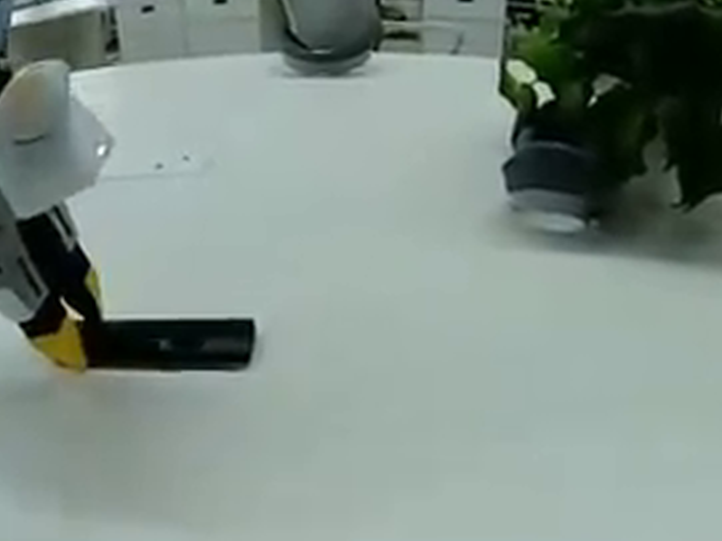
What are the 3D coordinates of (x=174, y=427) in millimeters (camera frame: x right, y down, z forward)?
(-113, 93, 318)

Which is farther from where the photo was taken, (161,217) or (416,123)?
(416,123)

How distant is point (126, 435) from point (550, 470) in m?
0.25

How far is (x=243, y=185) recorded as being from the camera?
0.58m

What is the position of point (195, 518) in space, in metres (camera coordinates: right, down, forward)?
(-0.087, 0.129, 0.267)

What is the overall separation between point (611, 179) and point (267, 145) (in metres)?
0.40

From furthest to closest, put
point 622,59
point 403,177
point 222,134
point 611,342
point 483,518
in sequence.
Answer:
1. point 222,134
2. point 403,177
3. point 622,59
4. point 611,342
5. point 483,518

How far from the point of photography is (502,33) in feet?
7.88

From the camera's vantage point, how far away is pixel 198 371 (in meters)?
0.36

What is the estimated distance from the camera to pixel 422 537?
10.28 inches

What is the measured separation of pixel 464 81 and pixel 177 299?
2.245 ft

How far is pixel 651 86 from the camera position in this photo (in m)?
0.45

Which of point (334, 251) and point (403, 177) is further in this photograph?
point (403, 177)

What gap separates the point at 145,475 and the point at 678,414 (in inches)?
13.26

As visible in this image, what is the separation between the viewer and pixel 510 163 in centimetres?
50.6

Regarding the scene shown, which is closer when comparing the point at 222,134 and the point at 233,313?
the point at 233,313

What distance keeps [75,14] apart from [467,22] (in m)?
2.17

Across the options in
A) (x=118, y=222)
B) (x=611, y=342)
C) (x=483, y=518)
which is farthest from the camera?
(x=118, y=222)

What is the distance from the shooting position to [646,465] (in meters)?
0.29

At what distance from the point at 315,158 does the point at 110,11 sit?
2691mm

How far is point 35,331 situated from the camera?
307 mm

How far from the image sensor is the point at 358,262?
18.23 inches

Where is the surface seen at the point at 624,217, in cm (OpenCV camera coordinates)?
(27.3, -6.0, 54.1)
